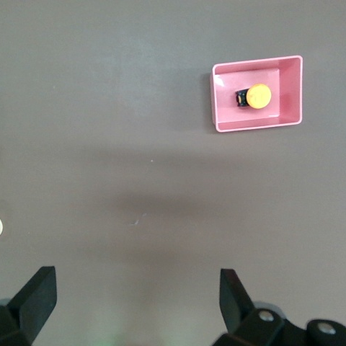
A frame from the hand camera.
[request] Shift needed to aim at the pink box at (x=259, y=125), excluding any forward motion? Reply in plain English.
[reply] Needs 7.3 inches to the right and 4.2 inches up to point at the pink box at (x=259, y=125).
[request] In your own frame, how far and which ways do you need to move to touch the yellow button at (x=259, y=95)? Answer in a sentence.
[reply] Go 6.9 inches to the right, 6.0 inches up and 11.8 inches forward.
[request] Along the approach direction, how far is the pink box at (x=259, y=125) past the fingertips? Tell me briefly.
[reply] 12.9 inches more.
